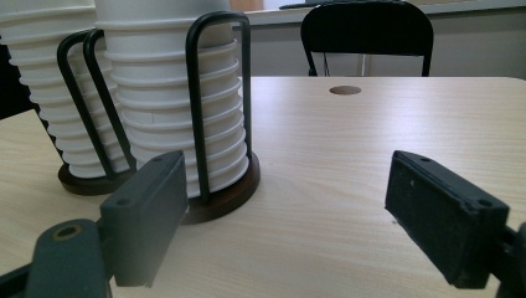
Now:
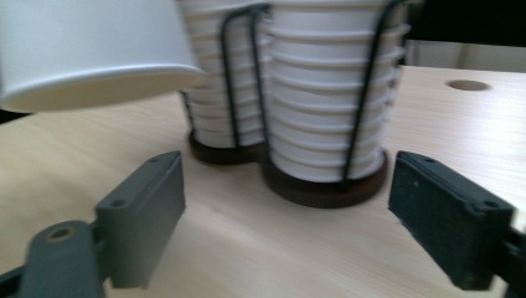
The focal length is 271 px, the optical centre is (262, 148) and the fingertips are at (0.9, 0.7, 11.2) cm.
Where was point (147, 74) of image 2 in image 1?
out of view
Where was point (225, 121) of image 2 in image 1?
[92, 149]
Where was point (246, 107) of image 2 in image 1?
[110, 133]
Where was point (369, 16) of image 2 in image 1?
[184, 37]
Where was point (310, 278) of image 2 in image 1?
out of view
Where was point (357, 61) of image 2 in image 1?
[183, 79]
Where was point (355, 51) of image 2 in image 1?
[179, 70]
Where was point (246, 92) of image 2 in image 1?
[105, 118]
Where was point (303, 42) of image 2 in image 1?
[131, 65]
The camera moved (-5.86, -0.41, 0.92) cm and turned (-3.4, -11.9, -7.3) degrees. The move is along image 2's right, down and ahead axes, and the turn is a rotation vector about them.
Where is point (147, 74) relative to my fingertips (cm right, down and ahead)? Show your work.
In image 1: out of view, so can't triangulate
Depth ~ 12.4 cm
Right of the camera = (x - centre x) * depth / focal length = (147 - 262) * 12.4 / 271 = -5.3 cm
Down from the camera = (y - centre y) * depth / focal length = (74 - 148) * 12.4 / 271 = -3.4 cm
Offset = (right, down, depth) - fingertips = (-5.3, -3.4, 12.4) - (0.9, 0.7, 11.2) = (-6.2, -4.1, 1.2) cm
Would the fingertips close on that exact spot? no
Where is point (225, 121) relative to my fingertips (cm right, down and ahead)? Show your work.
In image 1: (92, 149)
Lens distortion: small
Without the rotation = (92, 149) rotated by (3.4, 11.9, 7.3) degrees = (164, 117)
Parallax in x = 164 - 225 = -61 px
Pixels from centre = 164 - 262 = -98 px
Depth = (focal length * move right - pixels from centre * move ahead) / parallax = (271 * (-5.86) - (-98) * 0.92) / (-61) = (-1588.06 - (-90.16)) / (-61) = -1497.9 / (-61) = 24.6 cm
Right of the camera = (x - centre x) * depth / focal length = (225 - 262) * 24.6 / 271 = -3.4 cm
Down from the camera = (y - centre y) * depth / focal length = (121 - 148) * 24.6 / 271 = -2.5 cm
Offset = (right, down, depth) - fingertips = (-3.4, -2.5, 24.6) - (0.9, 0.7, 11.2) = (-4.3, -3.2, 13.4) cm
Would the fingertips close on that exact spot? no
